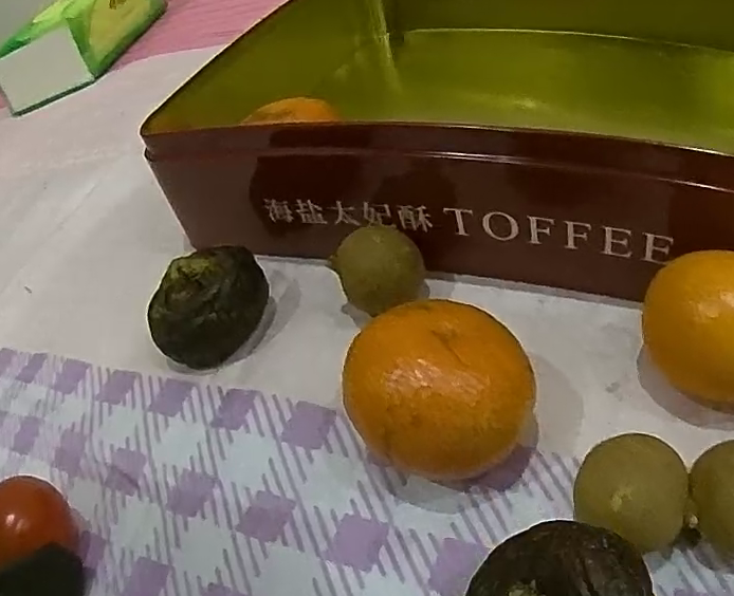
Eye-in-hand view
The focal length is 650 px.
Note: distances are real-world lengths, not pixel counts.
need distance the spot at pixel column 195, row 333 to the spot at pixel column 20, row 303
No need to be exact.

Around 132 mm

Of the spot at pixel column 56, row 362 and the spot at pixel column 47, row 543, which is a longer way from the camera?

The spot at pixel column 56, row 362

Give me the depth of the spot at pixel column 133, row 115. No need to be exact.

Around 365 mm

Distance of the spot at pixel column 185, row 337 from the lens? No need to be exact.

Around 185 mm

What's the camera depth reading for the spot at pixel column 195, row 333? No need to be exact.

Around 184 mm

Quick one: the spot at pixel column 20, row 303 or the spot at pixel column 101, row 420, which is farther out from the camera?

The spot at pixel column 20, row 303

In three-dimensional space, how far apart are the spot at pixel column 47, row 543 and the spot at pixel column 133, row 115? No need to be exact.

Around 282 mm

